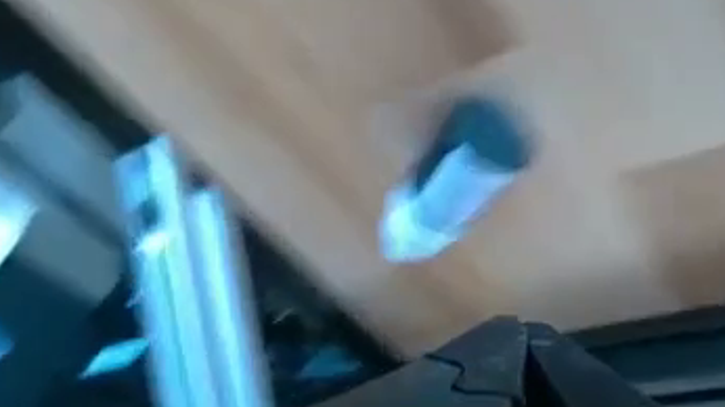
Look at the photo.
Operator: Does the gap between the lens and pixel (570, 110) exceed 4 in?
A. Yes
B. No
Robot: A. Yes
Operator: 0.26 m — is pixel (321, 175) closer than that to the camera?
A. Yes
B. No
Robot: A. Yes
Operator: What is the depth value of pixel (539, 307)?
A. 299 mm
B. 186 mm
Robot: B. 186 mm
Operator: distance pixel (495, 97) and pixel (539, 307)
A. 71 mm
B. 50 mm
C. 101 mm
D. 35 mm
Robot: A. 71 mm
